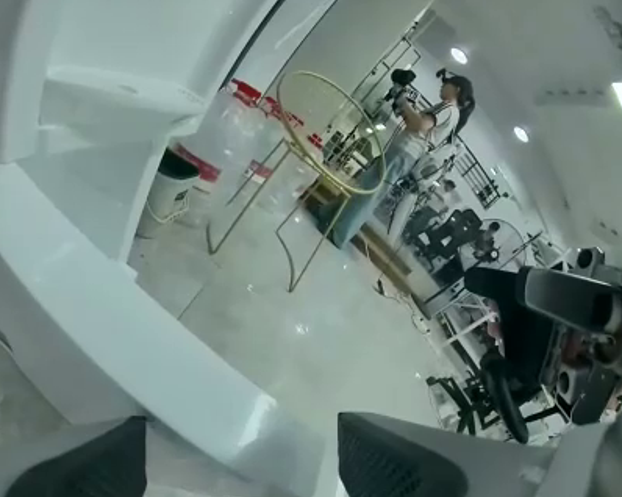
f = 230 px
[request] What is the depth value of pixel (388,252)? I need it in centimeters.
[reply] 285.1 centimeters
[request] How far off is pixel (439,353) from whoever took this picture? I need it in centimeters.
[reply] 232.6 centimeters
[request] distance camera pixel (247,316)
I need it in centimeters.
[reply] 70.8 centimeters
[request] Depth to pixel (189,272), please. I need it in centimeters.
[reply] 66.3 centimeters
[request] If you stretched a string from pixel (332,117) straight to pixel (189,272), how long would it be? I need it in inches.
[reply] 52.9 inches
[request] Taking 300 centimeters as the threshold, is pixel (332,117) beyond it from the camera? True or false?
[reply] false
